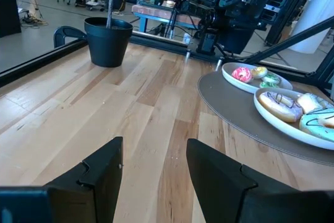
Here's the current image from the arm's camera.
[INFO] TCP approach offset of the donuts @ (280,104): 11.3 in
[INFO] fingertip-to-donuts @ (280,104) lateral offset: right 10.6 in
